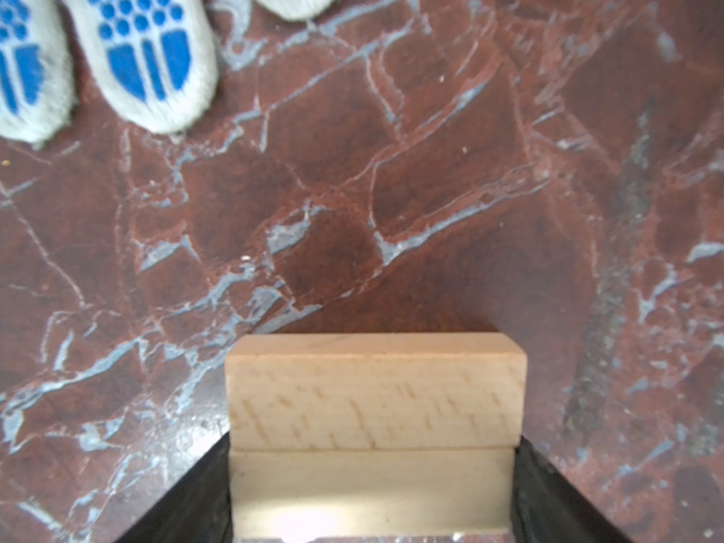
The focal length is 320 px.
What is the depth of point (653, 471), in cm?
10.2
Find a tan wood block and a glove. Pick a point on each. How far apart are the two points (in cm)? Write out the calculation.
Tan wood block: at (370, 488), depth ≈ 8.1 cm
Glove: at (142, 52), depth ≈ 7.5 cm
Gap across the image ≈ 11.3 cm
Depth gap = 8.1 - 7.5 = 0.6 cm
Straight-line distance = sqrt(gap across the image^2 + depth gap^2) = sqrt(11.3^2 + 0.6^2) = 11.3 cm
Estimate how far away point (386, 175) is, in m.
0.086
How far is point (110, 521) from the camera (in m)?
0.101
